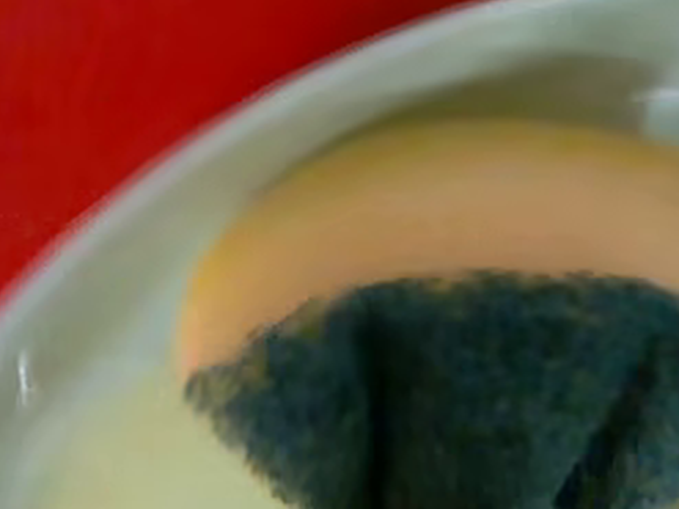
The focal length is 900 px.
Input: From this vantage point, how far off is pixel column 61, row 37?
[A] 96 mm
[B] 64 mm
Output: A
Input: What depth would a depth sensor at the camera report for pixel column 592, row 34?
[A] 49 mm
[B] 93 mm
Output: B
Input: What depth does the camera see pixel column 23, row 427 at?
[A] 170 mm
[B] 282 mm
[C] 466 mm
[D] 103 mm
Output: D
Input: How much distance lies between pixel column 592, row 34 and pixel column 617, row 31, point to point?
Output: 3 mm.
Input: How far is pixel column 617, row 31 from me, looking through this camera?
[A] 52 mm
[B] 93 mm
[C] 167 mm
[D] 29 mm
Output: B
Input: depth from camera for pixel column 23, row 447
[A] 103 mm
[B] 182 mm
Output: A
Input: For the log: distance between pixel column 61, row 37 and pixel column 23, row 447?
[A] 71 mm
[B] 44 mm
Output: B
